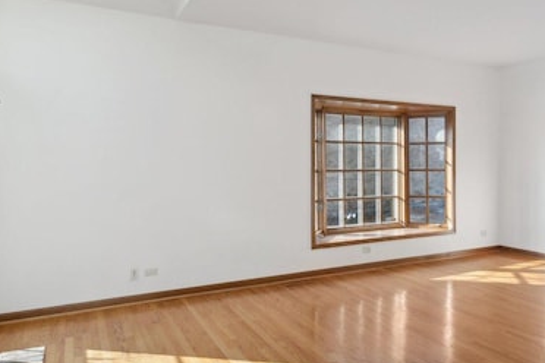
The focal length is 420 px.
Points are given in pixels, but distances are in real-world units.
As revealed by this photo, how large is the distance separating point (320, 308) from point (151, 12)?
302 centimetres

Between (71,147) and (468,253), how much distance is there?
494 centimetres

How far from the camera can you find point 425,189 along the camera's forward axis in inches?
220

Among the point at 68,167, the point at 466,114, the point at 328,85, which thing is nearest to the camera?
the point at 68,167

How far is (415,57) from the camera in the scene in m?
5.19

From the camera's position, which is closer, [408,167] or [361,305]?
[361,305]

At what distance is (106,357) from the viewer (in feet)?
9.42

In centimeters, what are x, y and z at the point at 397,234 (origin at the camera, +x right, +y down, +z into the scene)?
(158, 66, 522)

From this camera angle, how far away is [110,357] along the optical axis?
287 centimetres

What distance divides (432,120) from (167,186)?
3606 mm

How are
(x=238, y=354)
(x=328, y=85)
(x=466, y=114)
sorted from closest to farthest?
(x=238, y=354) → (x=328, y=85) → (x=466, y=114)

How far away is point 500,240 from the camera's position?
19.2ft

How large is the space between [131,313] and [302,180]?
2087 mm

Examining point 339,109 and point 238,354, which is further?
point 339,109

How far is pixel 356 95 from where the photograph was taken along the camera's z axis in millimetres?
4861

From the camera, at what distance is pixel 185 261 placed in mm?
4079

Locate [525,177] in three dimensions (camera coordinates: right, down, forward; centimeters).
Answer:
(342, -5, 549)

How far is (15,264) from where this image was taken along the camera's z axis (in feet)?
11.6

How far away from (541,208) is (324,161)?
117 inches

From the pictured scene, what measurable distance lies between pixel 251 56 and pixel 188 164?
1279 mm

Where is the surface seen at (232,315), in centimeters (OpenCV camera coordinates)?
(-32, 110, 357)

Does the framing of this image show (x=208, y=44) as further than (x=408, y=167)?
No

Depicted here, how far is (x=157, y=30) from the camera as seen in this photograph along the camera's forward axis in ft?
12.8
